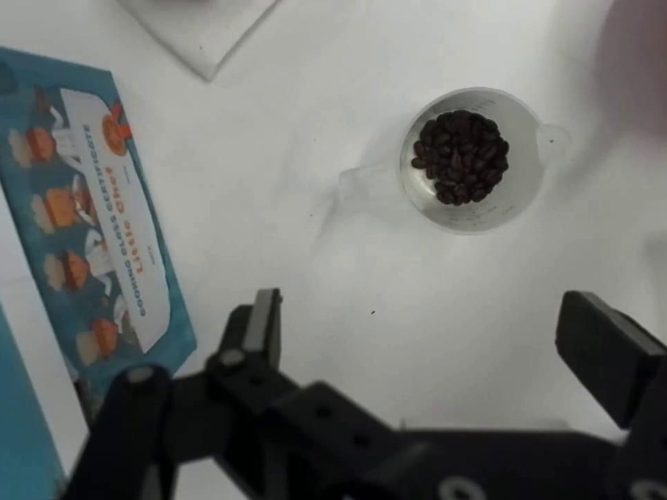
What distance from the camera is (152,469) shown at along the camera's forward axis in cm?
8.2

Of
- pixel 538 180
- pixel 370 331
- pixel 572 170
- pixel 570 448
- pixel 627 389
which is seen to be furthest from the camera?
pixel 370 331

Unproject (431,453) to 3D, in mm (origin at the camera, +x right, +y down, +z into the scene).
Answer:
(15, 31, 79)

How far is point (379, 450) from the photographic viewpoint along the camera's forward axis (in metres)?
0.082

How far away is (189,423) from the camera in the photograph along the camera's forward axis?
0.354 ft

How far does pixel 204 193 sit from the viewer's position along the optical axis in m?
0.404

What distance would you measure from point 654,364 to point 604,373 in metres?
0.015

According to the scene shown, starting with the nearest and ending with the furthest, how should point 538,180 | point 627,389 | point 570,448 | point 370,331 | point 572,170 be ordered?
point 570,448
point 627,389
point 538,180
point 572,170
point 370,331

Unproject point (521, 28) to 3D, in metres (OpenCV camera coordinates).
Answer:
(0.128, -0.151, 0.351)

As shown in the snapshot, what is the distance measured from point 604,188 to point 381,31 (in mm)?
192

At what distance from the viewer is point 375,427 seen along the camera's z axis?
3.44 inches

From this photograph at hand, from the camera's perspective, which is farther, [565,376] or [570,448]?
[565,376]

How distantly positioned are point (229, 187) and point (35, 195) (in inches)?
5.83

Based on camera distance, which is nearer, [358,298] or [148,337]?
[148,337]

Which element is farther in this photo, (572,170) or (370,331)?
(370,331)

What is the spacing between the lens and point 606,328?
13.8cm

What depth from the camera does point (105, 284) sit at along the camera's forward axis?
0.326 meters

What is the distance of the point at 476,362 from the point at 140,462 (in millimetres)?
348

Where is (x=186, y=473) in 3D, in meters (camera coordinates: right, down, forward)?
(-0.131, 0.199, 0.450)

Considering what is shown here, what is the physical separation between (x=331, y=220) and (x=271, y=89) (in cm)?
10.8

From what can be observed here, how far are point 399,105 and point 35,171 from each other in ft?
0.789

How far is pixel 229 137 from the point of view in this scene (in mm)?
393

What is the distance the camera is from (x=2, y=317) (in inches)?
9.66
